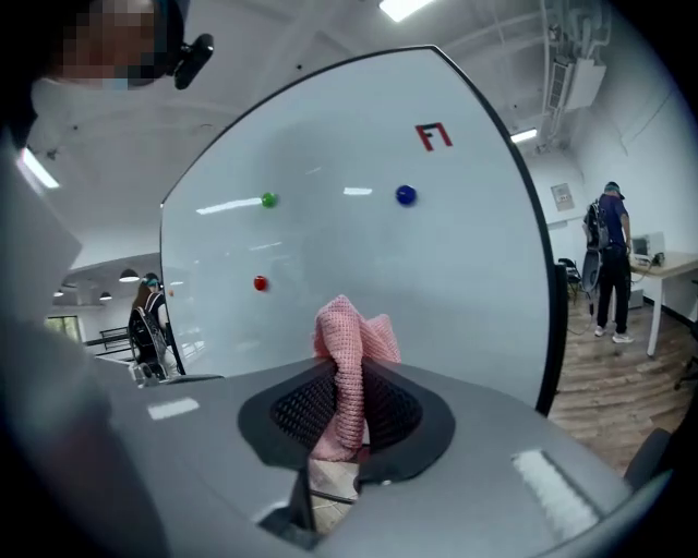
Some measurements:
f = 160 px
Prompt: is the spot at pixel (x=429, y=367) further away than 18 in from cam
Response: no

Prompt: depth of the spot at pixel (x=375, y=404)
Answer in inches. Use a full sentence.
Response: The camera's distance to the spot at pixel (x=375, y=404) comes out to 3.2 in.

Prompt: Determine whether the spot at pixel (x=456, y=294) is positioned at a distance of less than 4 in from the camera.
Response: no

Prompt: Quick one: how much further out is the spot at pixel (x=316, y=276) than the spot at pixel (x=395, y=210) in inches? Use a full sentence.
Response: The offset in depth of the spot at pixel (x=316, y=276) relative to the spot at pixel (x=395, y=210) is 1.6 in.

Prompt: From where this photo was taken, how far away is the spot at pixel (x=387, y=259) in inches? Use a full sentence.
Response: The spot at pixel (x=387, y=259) is at a depth of 10.0 in.

